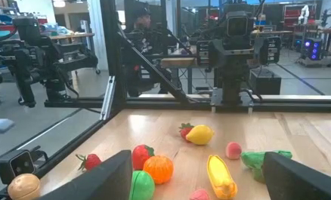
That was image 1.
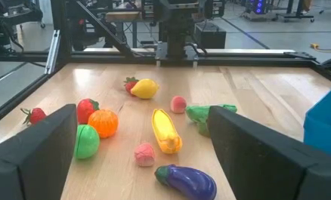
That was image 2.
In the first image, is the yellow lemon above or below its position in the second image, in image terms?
Below

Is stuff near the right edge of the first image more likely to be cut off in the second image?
No

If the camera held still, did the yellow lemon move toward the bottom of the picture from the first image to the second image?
No

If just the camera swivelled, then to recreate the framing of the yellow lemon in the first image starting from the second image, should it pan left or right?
Left

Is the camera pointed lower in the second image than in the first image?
Yes

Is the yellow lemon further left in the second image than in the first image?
Yes

